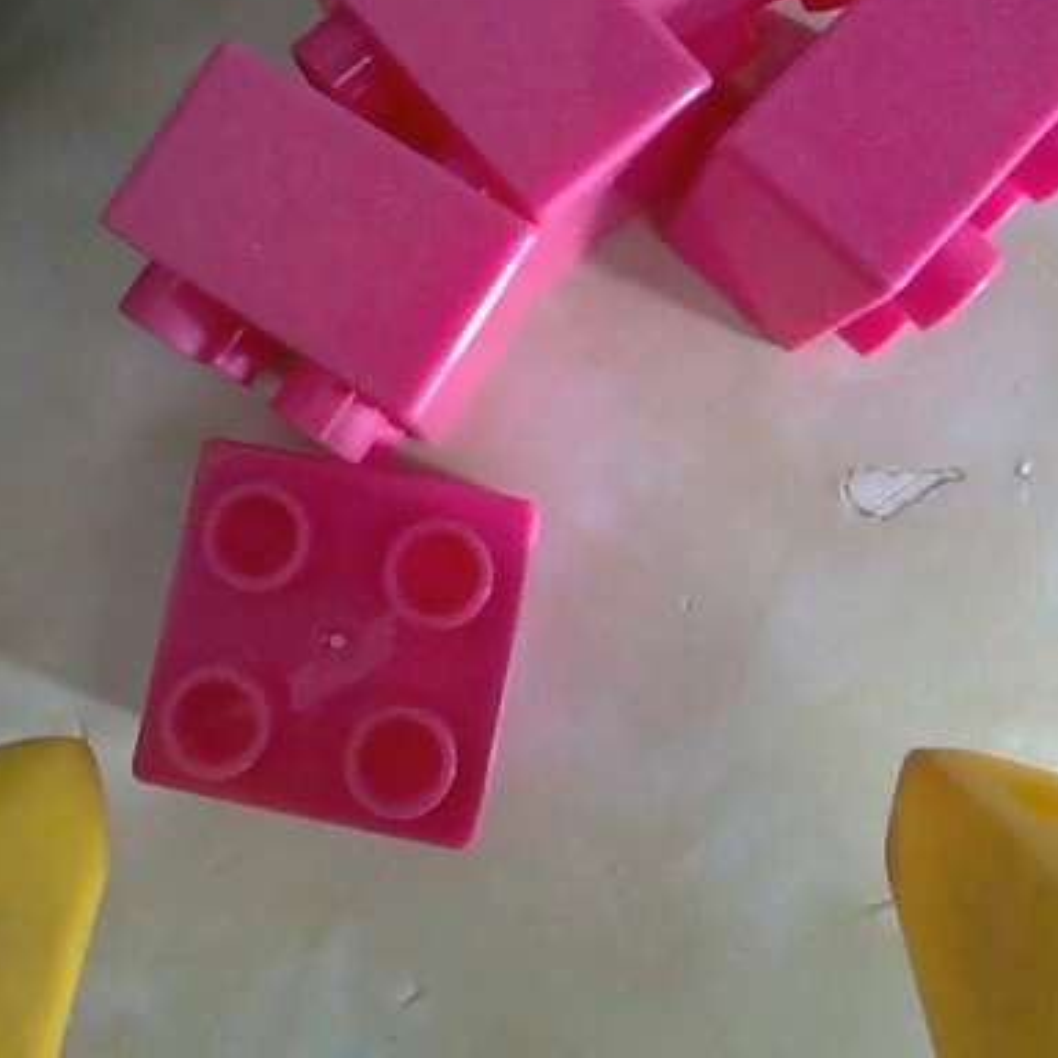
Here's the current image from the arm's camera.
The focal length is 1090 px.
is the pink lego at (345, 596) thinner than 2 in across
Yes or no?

yes

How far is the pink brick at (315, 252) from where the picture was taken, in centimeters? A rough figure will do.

Depth: 9 cm.

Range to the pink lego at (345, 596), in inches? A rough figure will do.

About 4 in from the camera.

